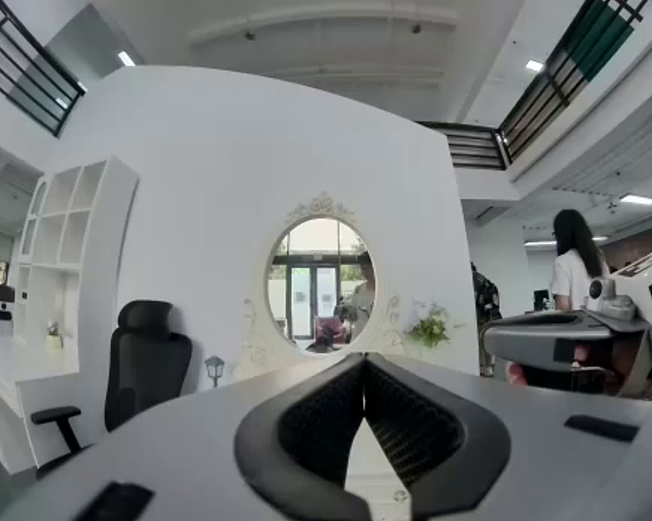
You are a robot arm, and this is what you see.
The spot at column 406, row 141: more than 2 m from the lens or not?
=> No.
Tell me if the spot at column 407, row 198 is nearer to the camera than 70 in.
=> Yes.
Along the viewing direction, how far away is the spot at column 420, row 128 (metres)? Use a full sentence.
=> The estimated depth of the spot at column 420, row 128 from the camera is 1.062 m.
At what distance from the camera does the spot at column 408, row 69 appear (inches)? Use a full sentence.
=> From the lens, the spot at column 408, row 69 is about 135.9 in away.
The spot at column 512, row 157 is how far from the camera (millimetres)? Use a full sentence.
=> The spot at column 512, row 157 appears at a camera distance of 2526 mm.
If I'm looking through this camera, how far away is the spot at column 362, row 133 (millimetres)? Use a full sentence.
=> In camera coordinates, the spot at column 362, row 133 has a depth of 1072 mm.
